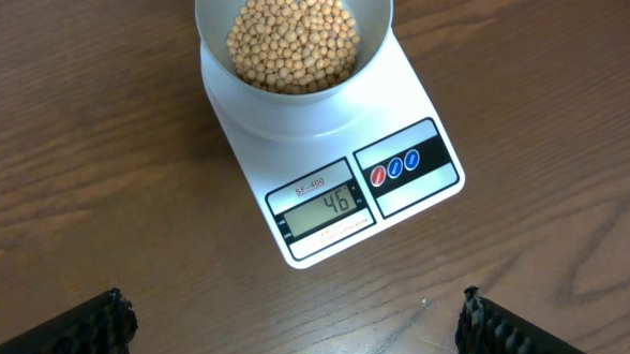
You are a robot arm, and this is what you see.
Seen from the wrist camera, the bowl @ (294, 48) is offset from the fingertips by 0.3 cm left.
Measured sideways from the fingers, the position of the scale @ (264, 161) is 2.6 cm left.
Measured in the wrist cam image, the bowl's vertical distance from the end effector's aim line is 5.6 cm up.
From the fingertips, the distance to the display comes to 16.6 cm.
The forward distance from the fingertips along the approach axis to the bowl is 18.8 cm.
